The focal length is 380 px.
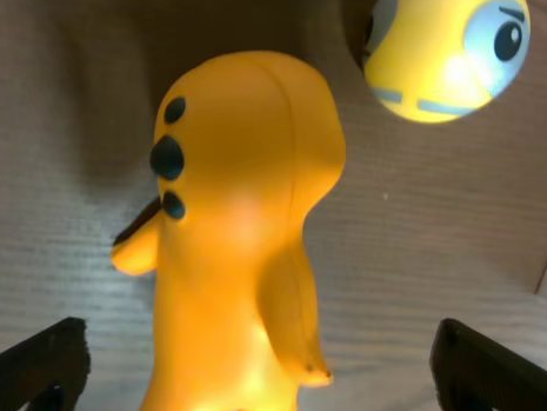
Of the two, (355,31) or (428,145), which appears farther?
(428,145)

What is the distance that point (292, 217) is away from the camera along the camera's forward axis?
0.390 feet

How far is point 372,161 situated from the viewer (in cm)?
19.0

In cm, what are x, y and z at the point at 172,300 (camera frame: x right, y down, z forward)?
(-3.5, 3.3, 12.9)

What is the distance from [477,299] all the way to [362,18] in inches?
6.68

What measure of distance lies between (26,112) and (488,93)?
0.175 m

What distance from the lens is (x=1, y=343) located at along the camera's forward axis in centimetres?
16.4

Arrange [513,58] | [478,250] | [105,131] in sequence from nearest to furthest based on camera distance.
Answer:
[513,58] < [105,131] < [478,250]

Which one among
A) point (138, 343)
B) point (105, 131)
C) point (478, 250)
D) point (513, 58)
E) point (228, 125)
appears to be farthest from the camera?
point (478, 250)

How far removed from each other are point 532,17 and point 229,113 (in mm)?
176

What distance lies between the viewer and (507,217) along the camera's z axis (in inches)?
8.64

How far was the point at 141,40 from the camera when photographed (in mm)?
150

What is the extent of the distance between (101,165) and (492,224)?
0.205 meters

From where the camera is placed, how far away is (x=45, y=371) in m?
0.077

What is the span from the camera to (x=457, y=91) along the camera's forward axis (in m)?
0.136

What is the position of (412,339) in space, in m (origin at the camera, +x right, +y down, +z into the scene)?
(0.080, 0.077, 0.224)

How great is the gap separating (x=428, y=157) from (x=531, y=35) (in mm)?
78

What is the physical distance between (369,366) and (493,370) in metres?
0.157

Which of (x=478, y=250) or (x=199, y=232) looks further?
(x=478, y=250)

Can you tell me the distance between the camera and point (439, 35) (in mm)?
127

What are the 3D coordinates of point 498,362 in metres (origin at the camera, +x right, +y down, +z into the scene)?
(0.043, 0.030, 0.075)

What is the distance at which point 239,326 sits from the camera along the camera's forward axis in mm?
121

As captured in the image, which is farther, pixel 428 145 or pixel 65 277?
pixel 428 145
